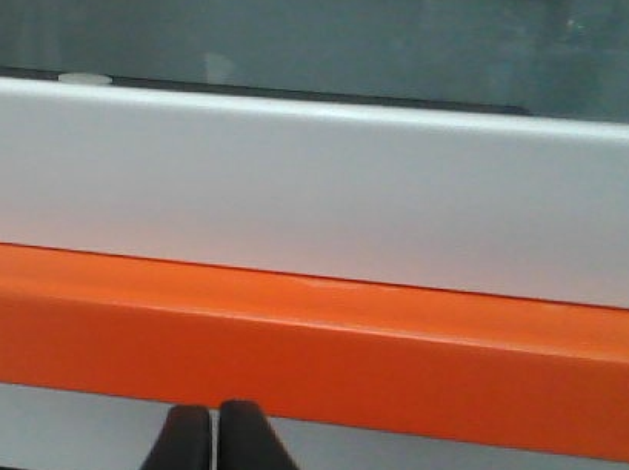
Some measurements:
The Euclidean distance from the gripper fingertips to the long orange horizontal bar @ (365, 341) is 52 mm.
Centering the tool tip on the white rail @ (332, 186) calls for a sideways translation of 27 mm right.
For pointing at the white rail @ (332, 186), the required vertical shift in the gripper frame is up.
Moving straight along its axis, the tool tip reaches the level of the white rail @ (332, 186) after 64 mm.
